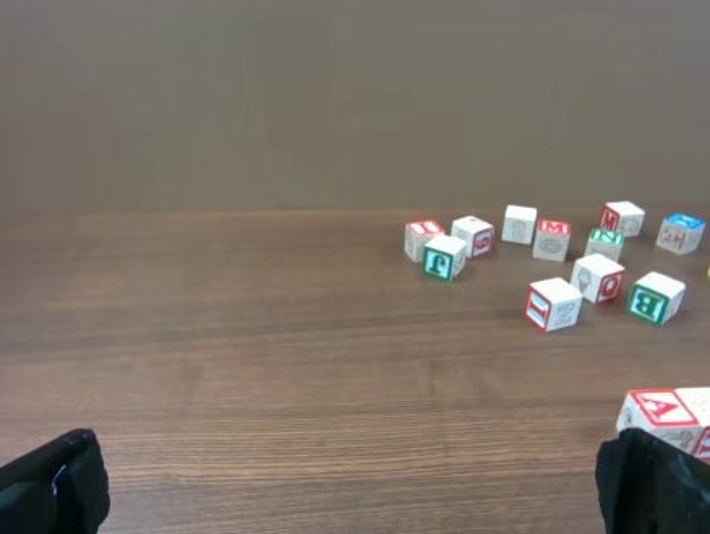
[INFO] the baseball cube at (551, 301) to the outlined-A cube at (598, 275) straight line: 0.068m.
[INFO] the baseball cube at (551, 301) width (real): 0.041m.
[INFO] depth at the baseball cube at (551, 301): 0.408m.
